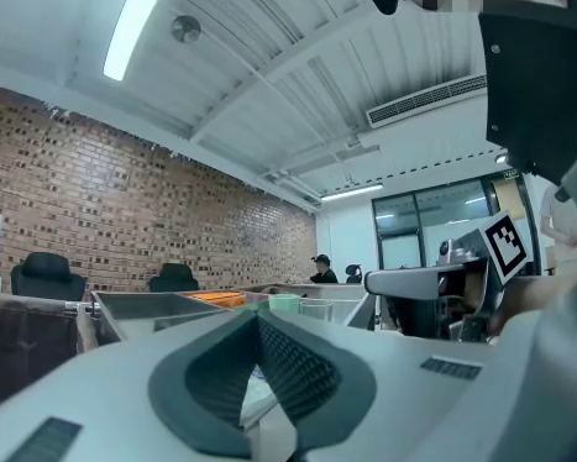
Let me know the depth of the spot at (377,235). Round it.
approx. 5.1m
Let me know the depth of the spot at (371,92). Round it.
approx. 2.1m
Let me know the depth of the spot at (372,180). Round it.
approx. 4.9m
Let me know the depth of the spot at (425,164). Round it.
approx. 4.0m
Let me know the depth of the spot at (258,124). Round it.
approx. 2.7m
Let me know the depth of the spot at (230,58). Round it.
approx. 1.5m
